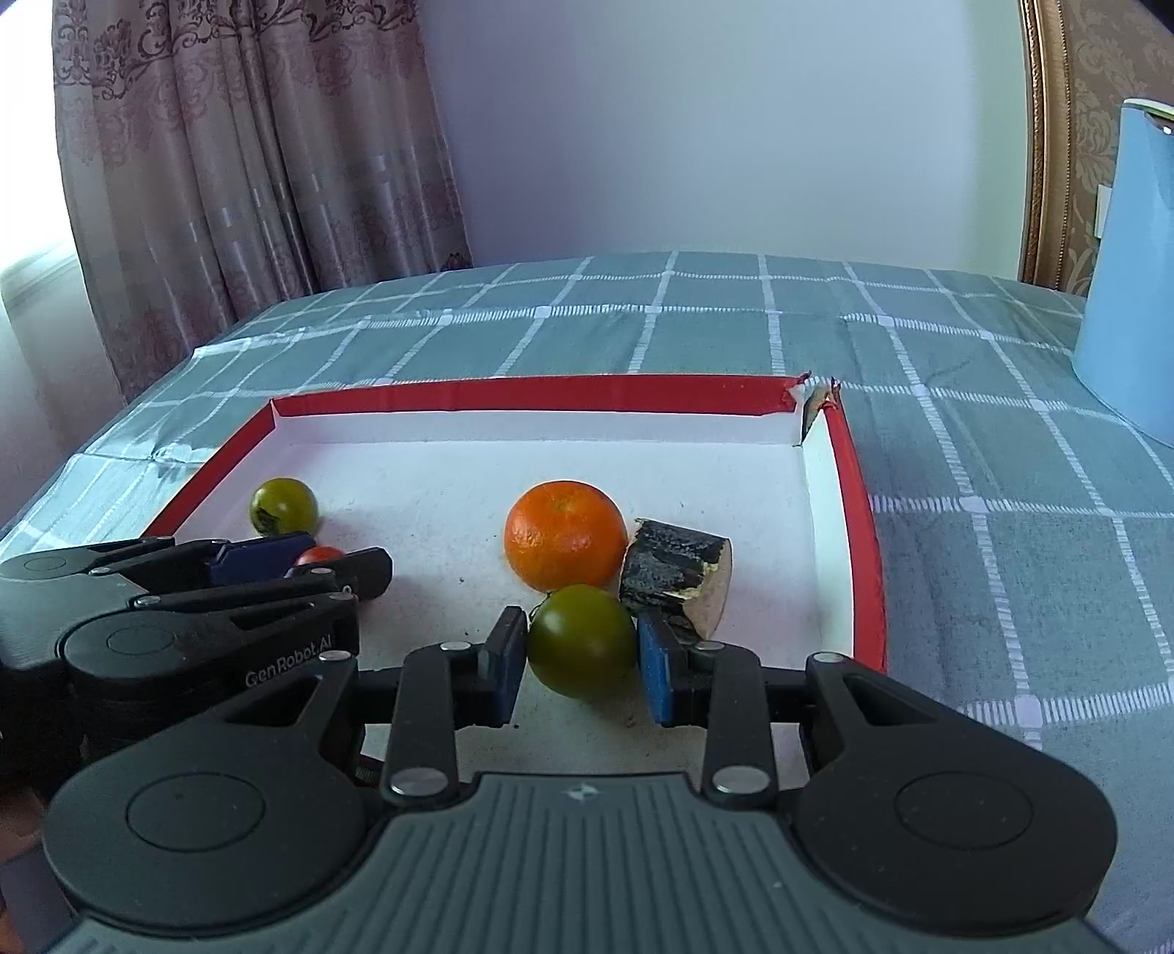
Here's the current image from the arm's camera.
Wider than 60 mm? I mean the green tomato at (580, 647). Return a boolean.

False

